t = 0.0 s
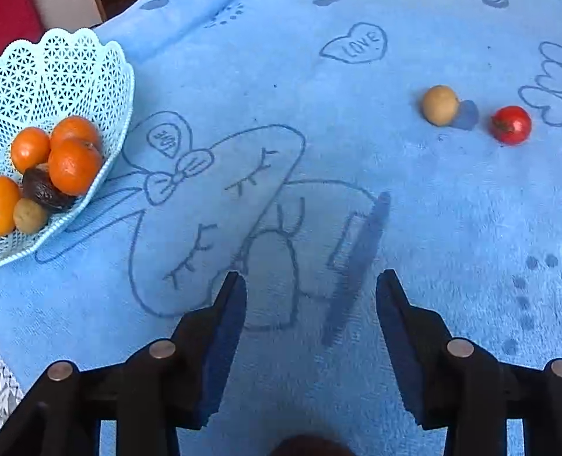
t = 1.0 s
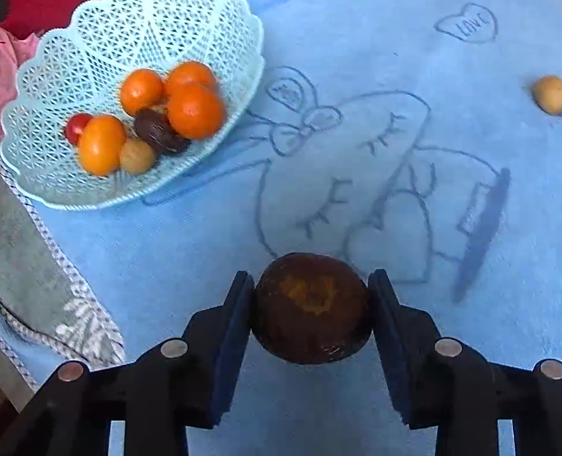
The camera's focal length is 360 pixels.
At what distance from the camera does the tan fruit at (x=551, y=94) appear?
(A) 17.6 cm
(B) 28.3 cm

A

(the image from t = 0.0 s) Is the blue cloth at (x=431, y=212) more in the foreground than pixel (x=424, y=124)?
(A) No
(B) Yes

B

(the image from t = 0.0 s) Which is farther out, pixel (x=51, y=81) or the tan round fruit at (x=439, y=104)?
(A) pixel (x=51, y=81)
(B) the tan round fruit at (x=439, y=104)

A

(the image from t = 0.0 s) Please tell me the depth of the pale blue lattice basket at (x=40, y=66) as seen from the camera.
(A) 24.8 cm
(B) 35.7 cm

A

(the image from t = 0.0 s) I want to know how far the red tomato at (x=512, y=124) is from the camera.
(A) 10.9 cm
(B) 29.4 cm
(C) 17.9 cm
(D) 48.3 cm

C

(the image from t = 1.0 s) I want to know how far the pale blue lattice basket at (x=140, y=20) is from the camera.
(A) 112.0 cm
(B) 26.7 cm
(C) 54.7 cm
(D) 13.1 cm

B

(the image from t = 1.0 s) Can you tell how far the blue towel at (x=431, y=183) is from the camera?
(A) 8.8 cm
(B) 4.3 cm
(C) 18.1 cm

C

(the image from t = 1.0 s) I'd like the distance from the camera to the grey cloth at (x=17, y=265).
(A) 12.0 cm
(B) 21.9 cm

B

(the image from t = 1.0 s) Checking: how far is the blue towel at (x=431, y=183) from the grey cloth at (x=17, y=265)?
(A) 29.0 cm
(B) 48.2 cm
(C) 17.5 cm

A

